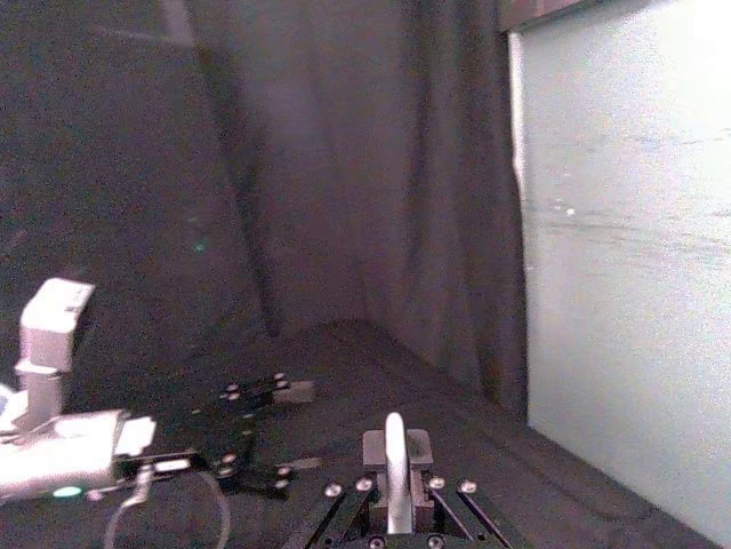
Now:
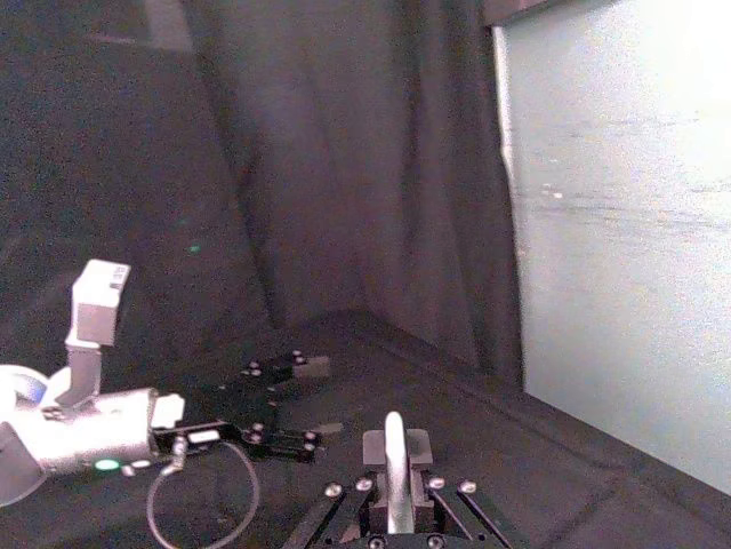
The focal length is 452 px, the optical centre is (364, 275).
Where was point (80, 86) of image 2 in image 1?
[78, 82]
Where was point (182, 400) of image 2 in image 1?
[152, 424]
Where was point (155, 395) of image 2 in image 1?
[125, 417]
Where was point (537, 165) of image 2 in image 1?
[549, 178]
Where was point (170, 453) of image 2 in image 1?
[135, 482]
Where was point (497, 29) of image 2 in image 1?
[513, 35]
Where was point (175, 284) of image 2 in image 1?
[169, 287]
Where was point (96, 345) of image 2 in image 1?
[52, 371]
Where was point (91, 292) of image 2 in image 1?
[43, 317]
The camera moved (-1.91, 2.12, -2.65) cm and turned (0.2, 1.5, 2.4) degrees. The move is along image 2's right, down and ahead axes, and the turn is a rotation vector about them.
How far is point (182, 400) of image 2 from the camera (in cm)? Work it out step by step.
Match in image 1: (152, 424)
Lens distortion: small
With the camera's turn undone = (152, 424) rotated by (-0.2, -1.5, -2.4) degrees = (144, 437)
Shift in x = 144 - 182 = -38 px
Pixels from centre = 144 - 364 = -220 px
Depth = (focal length * move right - pixels from centre * move ahead) / shift = (452 * (-1.91) - (-220) * (-2.65)) / (-38) = (-863.32 - 583) / (-38) = -1446.32 / (-38) = 38.1 cm
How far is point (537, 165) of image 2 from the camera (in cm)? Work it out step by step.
Match in image 1: (549, 178)
Lens distortion: small
With the camera's turn undone = (549, 178) rotated by (-0.2, -1.5, -2.4) degrees = (531, 173)
Shift in y = 173 - 165 = 8 px, too small to triangulate
Depth by eye ~ 77.9 cm
